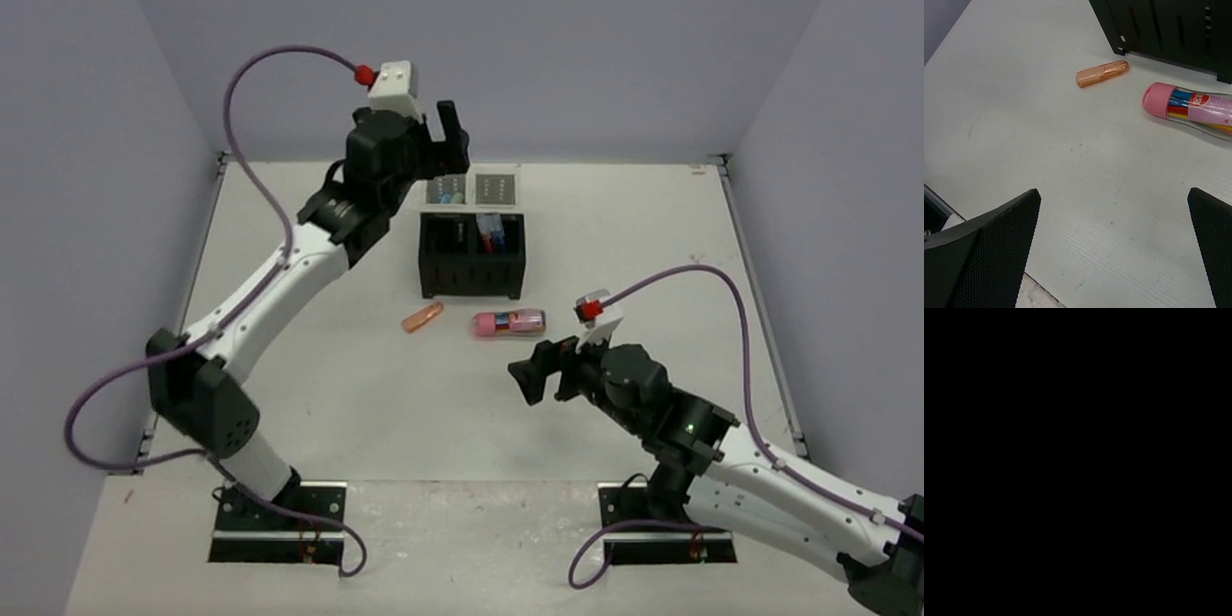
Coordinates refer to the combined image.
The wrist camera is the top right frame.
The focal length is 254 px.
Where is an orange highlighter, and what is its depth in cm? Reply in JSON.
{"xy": [1102, 73], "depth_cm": 38.3}
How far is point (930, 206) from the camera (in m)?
0.407
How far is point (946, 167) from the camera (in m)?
0.446
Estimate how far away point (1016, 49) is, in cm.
49.0
